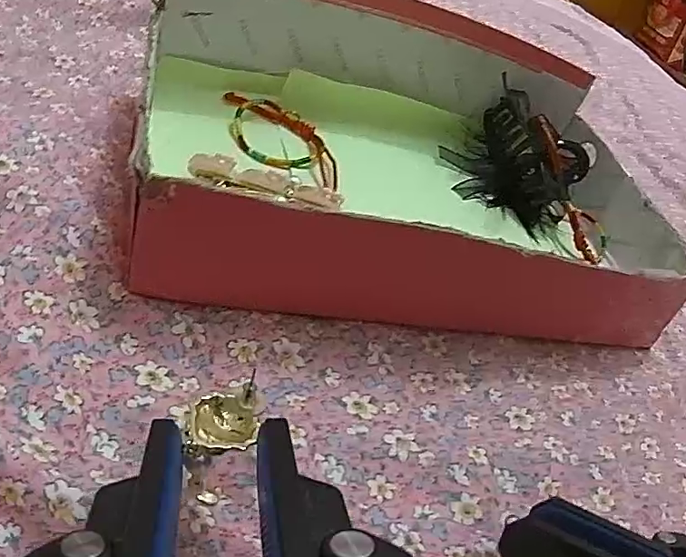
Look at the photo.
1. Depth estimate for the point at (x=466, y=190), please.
310 millimetres
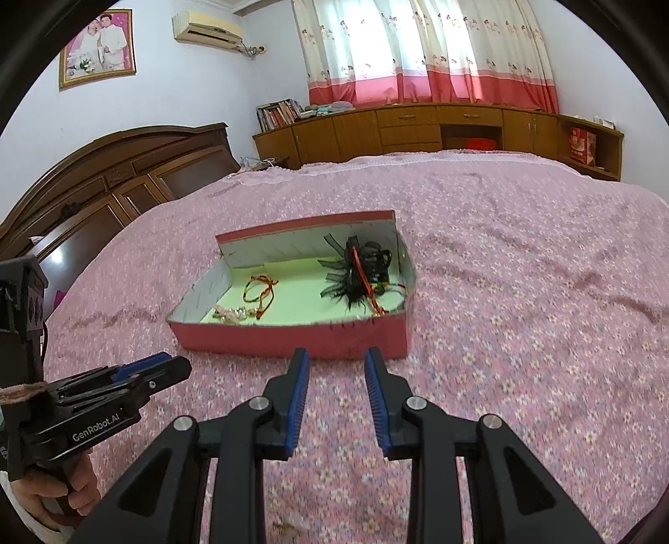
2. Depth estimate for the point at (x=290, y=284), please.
355 millimetres
